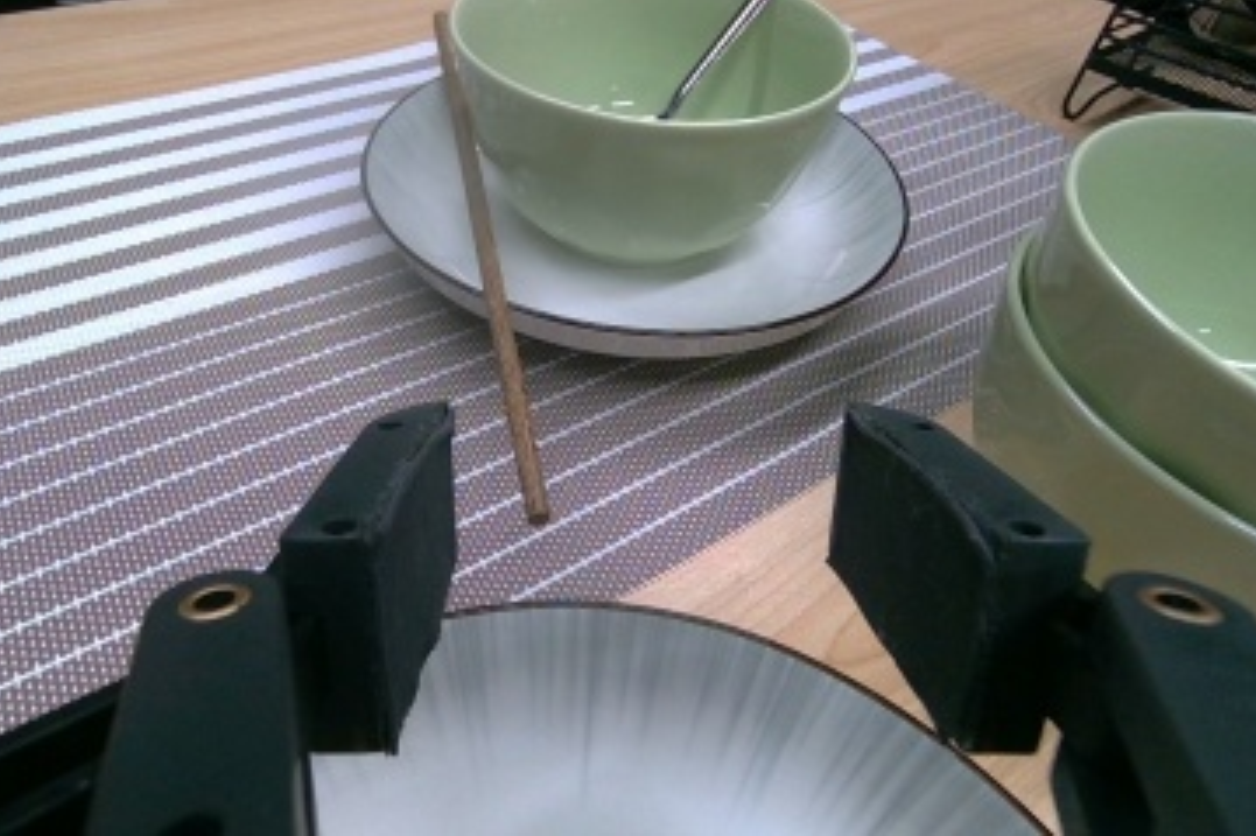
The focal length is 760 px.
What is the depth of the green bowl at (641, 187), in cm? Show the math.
Physical span ≈ 9.7 cm
Edges: (477, 129), (823, 129)
Span in pixels = 823 − 477 = 346 px
Depth = focal length × physical span ÷ span in pixels = 760 × 9.7 ÷ 346 = 21.3 cm
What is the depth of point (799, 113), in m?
0.20
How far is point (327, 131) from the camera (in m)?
0.32
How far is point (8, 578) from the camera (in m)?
0.18
